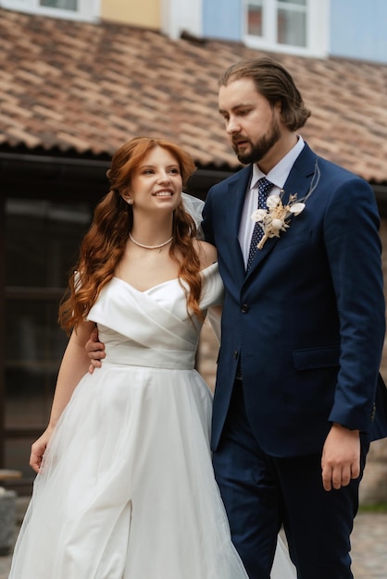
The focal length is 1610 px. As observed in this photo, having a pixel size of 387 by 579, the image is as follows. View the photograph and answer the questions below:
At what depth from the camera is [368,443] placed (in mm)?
4795

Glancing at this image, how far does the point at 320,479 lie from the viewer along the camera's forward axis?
483 centimetres

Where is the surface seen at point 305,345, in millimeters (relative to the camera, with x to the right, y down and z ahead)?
(331, 166, 4771)

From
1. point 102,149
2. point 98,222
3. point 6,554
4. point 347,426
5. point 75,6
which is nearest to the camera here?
point 347,426

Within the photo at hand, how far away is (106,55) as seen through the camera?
550 inches

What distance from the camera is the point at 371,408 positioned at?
15.1 ft

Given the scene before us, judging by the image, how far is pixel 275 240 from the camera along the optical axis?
4.85m

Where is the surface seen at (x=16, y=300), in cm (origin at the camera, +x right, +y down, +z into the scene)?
(-129, 8, 1168)

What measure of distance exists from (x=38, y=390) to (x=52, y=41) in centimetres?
351

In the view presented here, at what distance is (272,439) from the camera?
4789mm

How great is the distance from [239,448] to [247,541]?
0.94 ft

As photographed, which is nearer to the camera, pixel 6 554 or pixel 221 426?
pixel 221 426

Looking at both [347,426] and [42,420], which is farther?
[42,420]

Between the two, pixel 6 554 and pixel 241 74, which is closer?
pixel 241 74

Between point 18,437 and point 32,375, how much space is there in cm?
49

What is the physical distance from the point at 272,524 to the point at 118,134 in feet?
23.5

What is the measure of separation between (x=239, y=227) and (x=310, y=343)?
52 centimetres

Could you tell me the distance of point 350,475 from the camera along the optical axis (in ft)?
15.0

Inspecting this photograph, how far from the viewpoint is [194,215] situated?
5.52m

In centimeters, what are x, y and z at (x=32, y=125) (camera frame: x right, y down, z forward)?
(-113, -116, 1134)

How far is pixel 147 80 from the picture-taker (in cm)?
1356

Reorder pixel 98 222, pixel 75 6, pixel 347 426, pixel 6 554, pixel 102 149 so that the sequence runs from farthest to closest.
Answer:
pixel 75 6 → pixel 102 149 → pixel 6 554 → pixel 98 222 → pixel 347 426

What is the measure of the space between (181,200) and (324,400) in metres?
1.03
